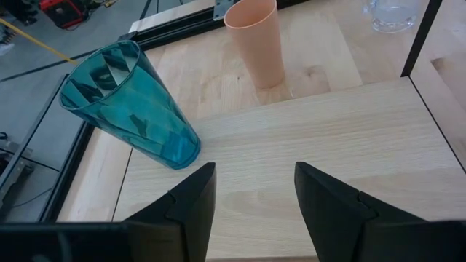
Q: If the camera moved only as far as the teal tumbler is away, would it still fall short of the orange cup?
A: Yes.
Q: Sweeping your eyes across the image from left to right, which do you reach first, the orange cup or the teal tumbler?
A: The teal tumbler.
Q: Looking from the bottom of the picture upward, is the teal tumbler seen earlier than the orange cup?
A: Yes.
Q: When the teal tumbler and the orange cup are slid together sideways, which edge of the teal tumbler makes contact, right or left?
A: Right.
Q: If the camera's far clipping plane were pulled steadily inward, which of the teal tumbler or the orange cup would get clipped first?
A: The orange cup.
